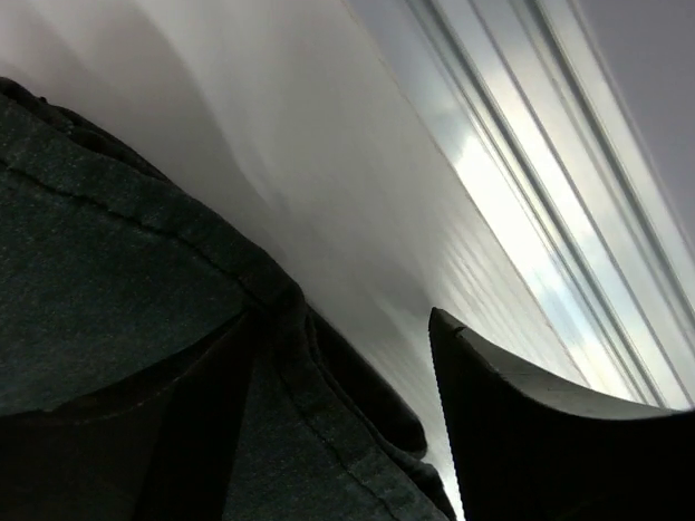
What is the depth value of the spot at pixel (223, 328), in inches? 5.0 inches
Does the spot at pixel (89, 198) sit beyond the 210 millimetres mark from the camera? no
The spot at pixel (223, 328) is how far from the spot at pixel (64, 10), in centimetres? 10.2 centimetres
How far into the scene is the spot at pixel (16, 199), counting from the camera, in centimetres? 11.8 centimetres
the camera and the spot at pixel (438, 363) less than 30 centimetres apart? yes
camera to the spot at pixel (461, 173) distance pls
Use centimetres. 13.8 centimetres
